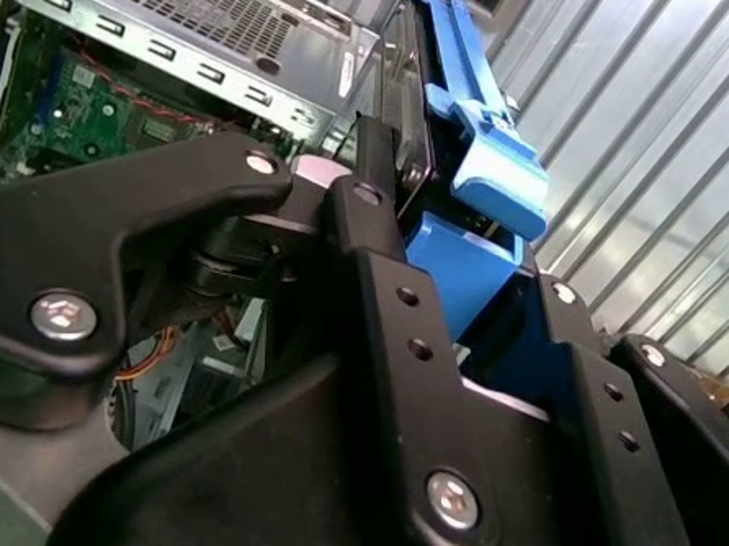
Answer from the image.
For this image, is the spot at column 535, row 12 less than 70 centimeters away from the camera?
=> yep
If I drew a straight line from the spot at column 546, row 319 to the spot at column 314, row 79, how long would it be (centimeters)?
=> 22.0 centimeters
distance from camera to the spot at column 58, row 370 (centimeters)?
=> 6.3 centimeters
